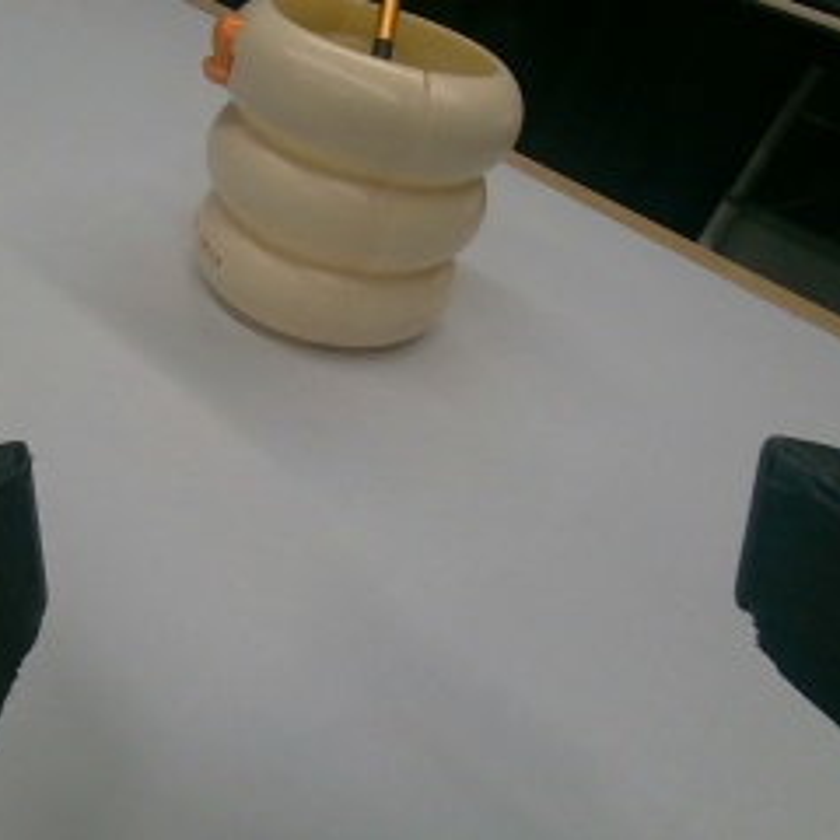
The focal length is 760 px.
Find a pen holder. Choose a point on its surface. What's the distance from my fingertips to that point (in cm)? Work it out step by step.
Where the fingertips would meet: at (384, 464), depth: about 11.2 cm
Pen holder: at (358, 141), depth: about 22.6 cm
Ahead = object depth - fingertip depth = 22.6 - 11.2 = 11.4 cm
Right of the fingertips: about 0.1 cm
Down from the fingertips: about -8.9 cm
Distance = sqrt(ahead^2 + right^2 + down^2) = sqrt(11.4^2 + 0.1^2 + (-8.9)^2) = 14.5 cm
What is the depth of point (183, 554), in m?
0.195
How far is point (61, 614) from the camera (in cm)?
17.4
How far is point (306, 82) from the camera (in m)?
0.221
